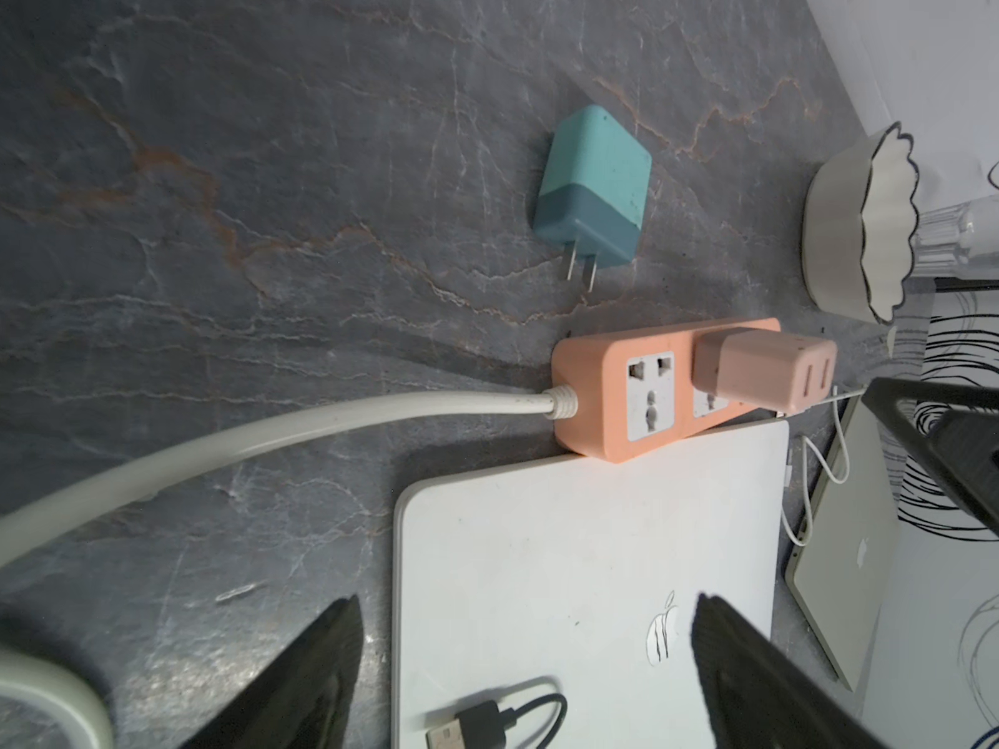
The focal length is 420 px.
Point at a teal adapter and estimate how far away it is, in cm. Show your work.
Pixel: (589, 211)
Endpoints: (541, 184), (644, 211)
Size in pixels = √((644 − 541)² + (211 − 184)²) = 106 px
Physical size ≈ 4.4 cm
Distance = focal length × physical size ÷ size in pixels = 420 × 4.4 ÷ 106 = 17.4 cm
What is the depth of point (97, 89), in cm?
9.7
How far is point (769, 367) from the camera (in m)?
0.172
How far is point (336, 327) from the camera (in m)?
0.133
